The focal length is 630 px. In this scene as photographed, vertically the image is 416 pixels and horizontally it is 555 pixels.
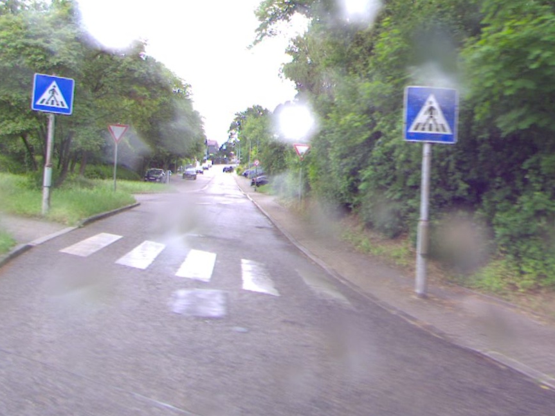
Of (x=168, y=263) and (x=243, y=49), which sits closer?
(x=168, y=263)

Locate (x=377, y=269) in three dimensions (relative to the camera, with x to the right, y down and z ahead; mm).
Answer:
(2010, 1194, 12605)

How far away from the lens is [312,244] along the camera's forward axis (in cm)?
1711

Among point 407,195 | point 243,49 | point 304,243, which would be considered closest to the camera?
point 407,195

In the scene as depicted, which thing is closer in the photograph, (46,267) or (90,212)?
(46,267)

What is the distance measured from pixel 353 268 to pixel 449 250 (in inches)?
77.0

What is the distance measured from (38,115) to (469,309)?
13.8 m

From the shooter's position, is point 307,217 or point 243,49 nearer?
point 307,217

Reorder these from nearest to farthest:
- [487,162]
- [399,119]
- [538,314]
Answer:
[538,314] < [487,162] < [399,119]

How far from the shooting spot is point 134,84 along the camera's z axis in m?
19.8

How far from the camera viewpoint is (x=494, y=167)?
10.7m

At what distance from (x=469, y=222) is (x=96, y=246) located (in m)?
7.01

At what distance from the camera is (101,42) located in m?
18.9

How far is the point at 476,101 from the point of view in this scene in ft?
30.8

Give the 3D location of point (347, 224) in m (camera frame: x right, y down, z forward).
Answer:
(2.13, 0.49, 19.04)

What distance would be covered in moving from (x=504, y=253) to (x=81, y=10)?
46.8 feet

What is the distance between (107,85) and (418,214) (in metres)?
10.8

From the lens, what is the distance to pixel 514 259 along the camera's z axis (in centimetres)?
968

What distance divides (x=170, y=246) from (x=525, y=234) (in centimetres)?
754

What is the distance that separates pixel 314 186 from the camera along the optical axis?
82.4ft

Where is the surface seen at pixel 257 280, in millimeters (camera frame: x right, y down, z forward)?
(-287, 1125, 10517)

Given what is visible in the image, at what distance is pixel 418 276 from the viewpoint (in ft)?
38.3

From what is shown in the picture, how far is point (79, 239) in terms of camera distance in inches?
525
